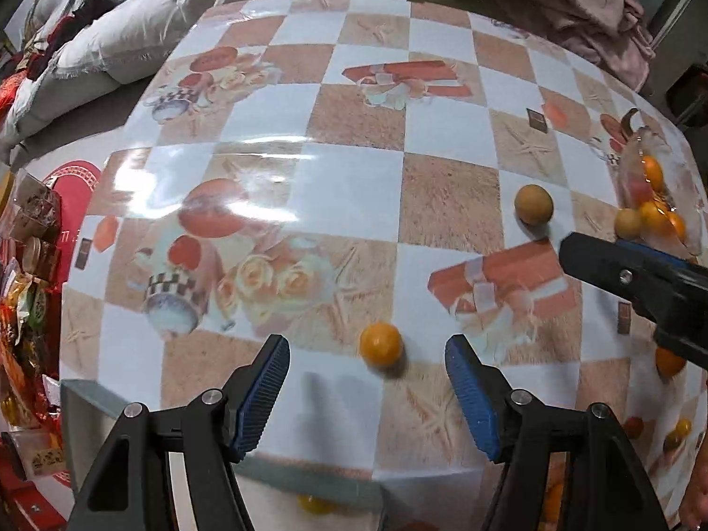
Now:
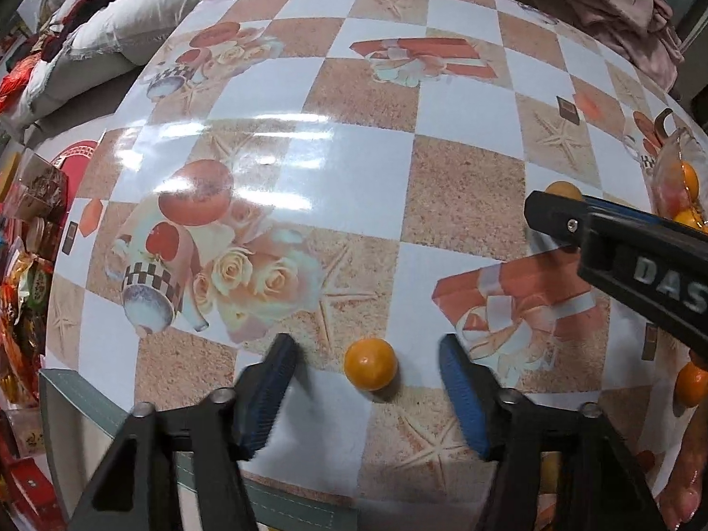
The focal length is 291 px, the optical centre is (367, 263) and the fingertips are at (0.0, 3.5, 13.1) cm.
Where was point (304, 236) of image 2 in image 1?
[317, 242]
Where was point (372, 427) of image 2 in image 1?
[385, 402]
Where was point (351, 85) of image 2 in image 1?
[347, 110]
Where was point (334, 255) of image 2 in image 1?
[344, 257]
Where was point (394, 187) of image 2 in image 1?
[389, 197]
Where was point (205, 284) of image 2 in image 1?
[229, 288]
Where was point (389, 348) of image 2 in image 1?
[395, 330]
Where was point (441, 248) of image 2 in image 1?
[432, 246]
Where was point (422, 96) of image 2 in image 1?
[408, 118]
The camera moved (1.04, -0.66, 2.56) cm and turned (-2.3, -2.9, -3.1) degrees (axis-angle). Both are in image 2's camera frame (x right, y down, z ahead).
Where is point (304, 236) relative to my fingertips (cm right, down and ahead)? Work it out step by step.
Same point in image 1: (317, 242)
Lens distortion: small
With the camera's turn undone = (317, 242) rotated by (2.3, 2.9, 3.1) degrees = (333, 228)
Disparity in x = 333 - 304 = 29 px
Pixels from centre = 333 - 367 = -34 px
Depth = (focal length * move right - pixels from centre * move ahead) / disparity = (291 * 1.04 - (-34) * 2.56) / 29 = (302.64 - (-87.04)) / 29 = 389.68 / 29 = 13.4 cm
Right of the camera = (x - centre x) * depth / focal length = (304 - 367) * 13.4 / 291 = -2.9 cm
Down from the camera = (y - centre y) * depth / focal length = (236 - 263) * 13.4 / 291 = -1.2 cm
Offset = (right, down, depth) - fingertips = (-2.9, -1.2, 13.4) - (0.0, 3.5, 13.1) = (-2.9, -4.7, 0.3) cm
If I closed now, would that point be between the fingertips? no
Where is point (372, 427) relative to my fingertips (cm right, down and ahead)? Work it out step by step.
Same point in image 1: (385, 402)
Lens distortion: too large to triangulate
Depth by eye: about 11.5 cm
Right of the camera: about 0.2 cm
Down from the camera: about 7.3 cm
Offset = (right, down, depth) - fingertips = (0.2, 7.3, 11.5) - (0.0, 3.5, 13.1) = (0.2, 3.8, -1.6) cm
If I closed now, would that point be between the fingertips? no
